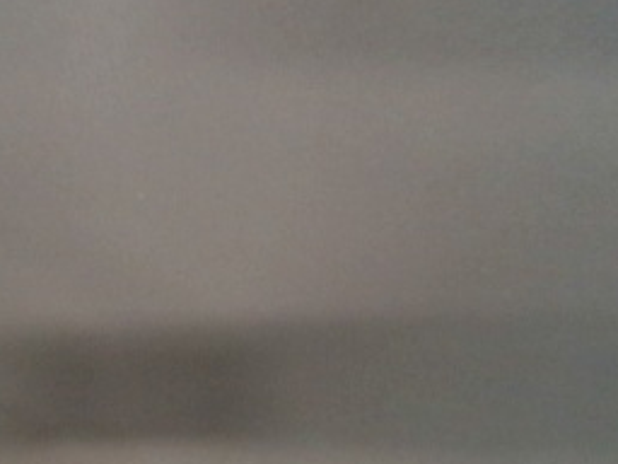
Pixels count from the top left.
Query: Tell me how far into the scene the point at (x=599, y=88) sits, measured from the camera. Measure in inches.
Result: 7.6
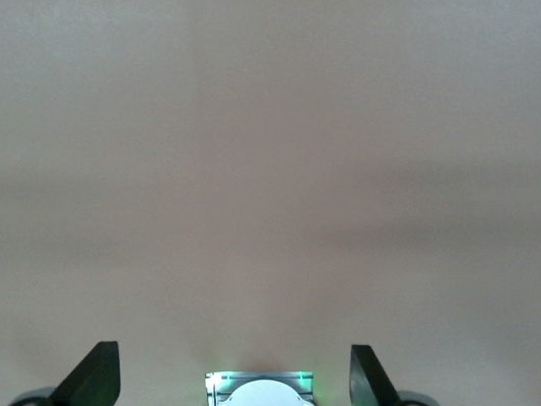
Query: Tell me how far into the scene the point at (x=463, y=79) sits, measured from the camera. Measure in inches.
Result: 21.6
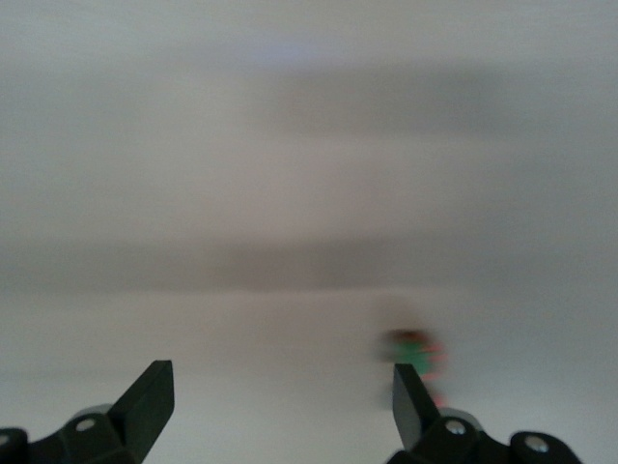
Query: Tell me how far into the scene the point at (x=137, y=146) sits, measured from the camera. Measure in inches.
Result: 8.2
